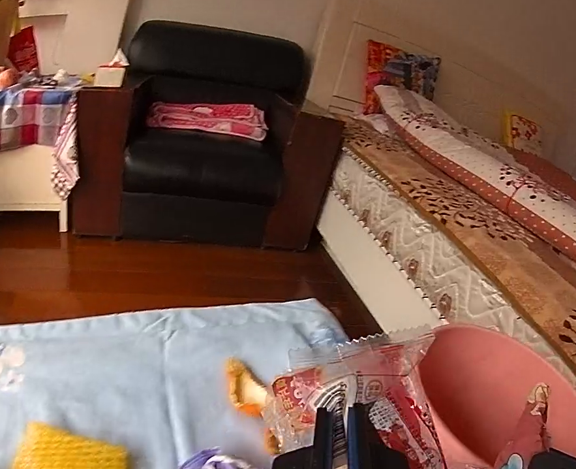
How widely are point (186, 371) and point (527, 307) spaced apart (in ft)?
1.98

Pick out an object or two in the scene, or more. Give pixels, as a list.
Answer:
- red-printed clear wrapper (338, 387)

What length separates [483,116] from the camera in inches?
82.16

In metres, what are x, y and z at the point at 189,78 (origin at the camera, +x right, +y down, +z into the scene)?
(-0.434, -0.686, 1.626)

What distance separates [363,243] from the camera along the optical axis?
1235 millimetres

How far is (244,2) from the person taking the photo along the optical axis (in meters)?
1.70

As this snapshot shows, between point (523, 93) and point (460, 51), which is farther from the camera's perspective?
point (523, 93)

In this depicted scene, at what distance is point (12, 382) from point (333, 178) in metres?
1.32

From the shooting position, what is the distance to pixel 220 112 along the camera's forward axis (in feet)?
5.16

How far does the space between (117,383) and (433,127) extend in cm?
139.9

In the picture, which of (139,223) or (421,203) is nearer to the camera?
(421,203)

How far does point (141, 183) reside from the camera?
1263mm

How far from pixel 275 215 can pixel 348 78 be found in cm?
85.0

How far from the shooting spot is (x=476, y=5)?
6.121 ft

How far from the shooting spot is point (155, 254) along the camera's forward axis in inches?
53.11

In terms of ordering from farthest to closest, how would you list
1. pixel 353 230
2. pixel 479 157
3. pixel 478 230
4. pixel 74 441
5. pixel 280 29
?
pixel 280 29, pixel 353 230, pixel 479 157, pixel 478 230, pixel 74 441

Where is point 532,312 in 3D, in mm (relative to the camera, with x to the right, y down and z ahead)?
(435, 124, 613)

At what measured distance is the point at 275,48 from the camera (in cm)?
173.1
